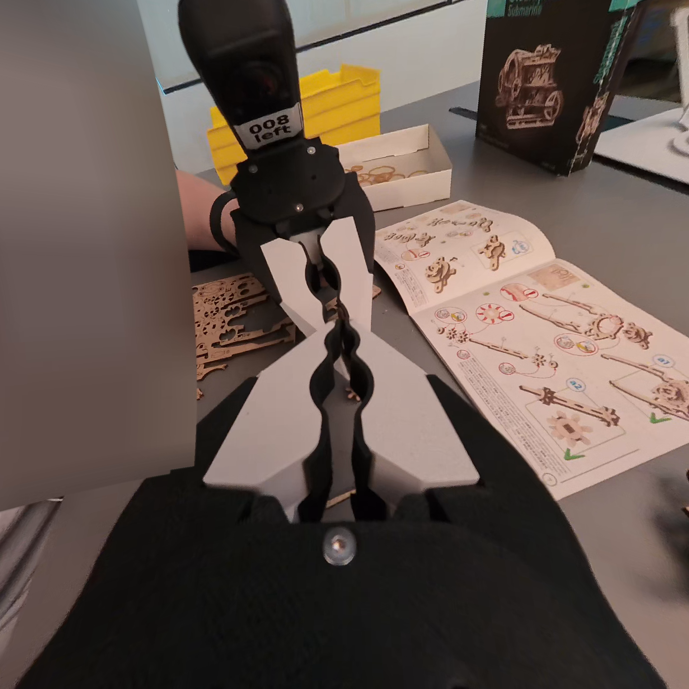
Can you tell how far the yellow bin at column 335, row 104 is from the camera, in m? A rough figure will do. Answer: 0.45 metres
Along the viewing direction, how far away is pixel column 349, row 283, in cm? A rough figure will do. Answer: 18 centimetres
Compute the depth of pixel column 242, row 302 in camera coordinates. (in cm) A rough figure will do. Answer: 30 centimetres
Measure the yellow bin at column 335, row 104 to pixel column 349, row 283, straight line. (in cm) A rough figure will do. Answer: 43 centimetres
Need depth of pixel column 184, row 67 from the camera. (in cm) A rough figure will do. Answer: 207 centimetres
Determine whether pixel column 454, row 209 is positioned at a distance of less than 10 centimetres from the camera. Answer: no
